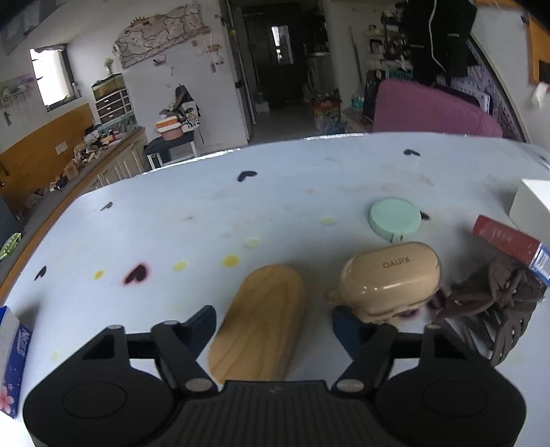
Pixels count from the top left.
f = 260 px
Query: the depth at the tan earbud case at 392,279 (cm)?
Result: 14.0 centimetres
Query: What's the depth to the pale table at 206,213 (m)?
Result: 0.287 metres
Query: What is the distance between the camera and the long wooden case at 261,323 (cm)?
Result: 14.9 centimetres
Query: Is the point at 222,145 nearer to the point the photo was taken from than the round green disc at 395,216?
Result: no
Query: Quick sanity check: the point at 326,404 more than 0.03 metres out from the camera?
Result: yes
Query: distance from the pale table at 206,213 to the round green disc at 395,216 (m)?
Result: 0.203 metres
